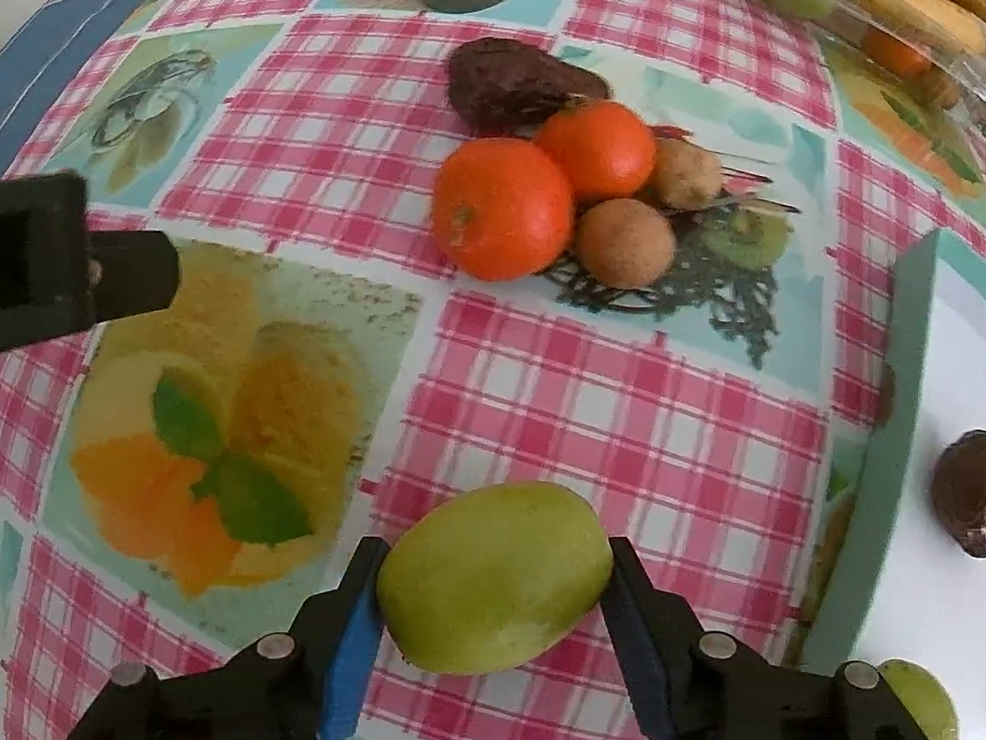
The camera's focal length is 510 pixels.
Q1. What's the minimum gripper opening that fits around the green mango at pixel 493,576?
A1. 49 mm

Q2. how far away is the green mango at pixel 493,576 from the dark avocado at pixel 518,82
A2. 140 mm

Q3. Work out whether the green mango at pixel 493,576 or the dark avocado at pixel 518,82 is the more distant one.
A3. The dark avocado

